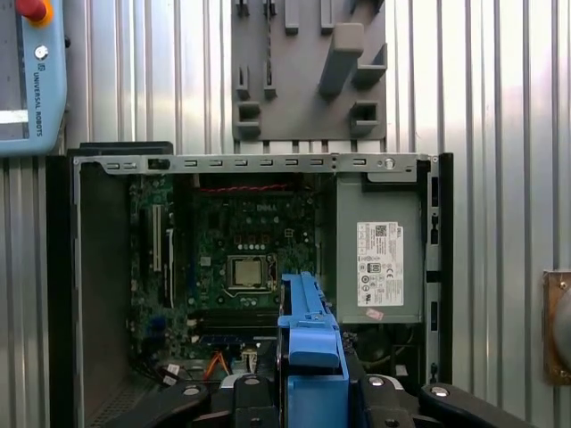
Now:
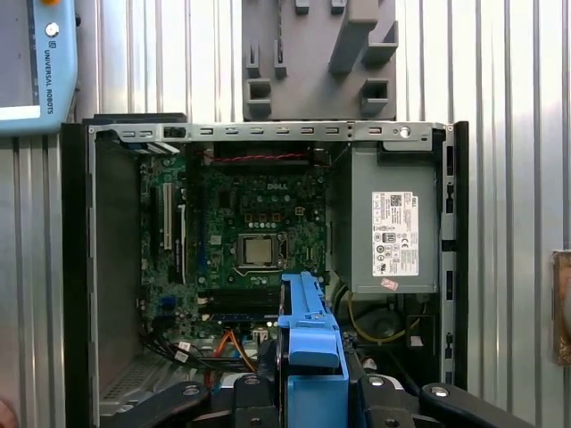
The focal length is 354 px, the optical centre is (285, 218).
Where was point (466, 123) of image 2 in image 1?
[450, 155]
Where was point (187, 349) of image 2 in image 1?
[176, 372]
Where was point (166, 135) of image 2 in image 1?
[150, 166]
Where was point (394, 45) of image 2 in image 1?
[383, 68]
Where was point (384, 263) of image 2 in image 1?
[369, 293]
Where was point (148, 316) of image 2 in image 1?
[138, 337]
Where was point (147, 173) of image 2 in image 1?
[137, 194]
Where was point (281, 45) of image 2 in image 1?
[270, 67]
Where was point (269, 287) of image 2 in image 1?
[259, 308]
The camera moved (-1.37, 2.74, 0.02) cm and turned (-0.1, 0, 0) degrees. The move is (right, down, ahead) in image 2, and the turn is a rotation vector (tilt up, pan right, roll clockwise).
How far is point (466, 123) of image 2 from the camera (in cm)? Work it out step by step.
Match in image 1: (450, 155)
Lens distortion: small
Without the rotation = (450, 155) rotated by (0.1, 0, 0) degrees = (450, 154)
Parallax in y = 154 - 123 = 31 px
Pixels from centre = 154 - 218 = -64 px
Depth = (focal length · move down - pixels from centre · move ahead) / parallax = (354 · 2.74 - (-64) · 0.02) / 31 = (969.96 - (-1.28)) / 31 = 971.24 / 31 = 31.3 cm
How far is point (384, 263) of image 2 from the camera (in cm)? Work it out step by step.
Match in image 1: (369, 293)
Lens distortion: small
Without the rotation = (369, 293) rotated by (0.1, 0, 0) degrees = (369, 292)
Parallax in y = 292 - 263 = 29 px
Pixels from centre = 292 - 218 = 74 px
Depth = (focal length · move down - pixels from centre · move ahead) / parallax = (354 · 2.74 - 74 · 0.02) / 29 = (969.96 - 1.48) / 29 = 968.48 / 29 = 33.4 cm
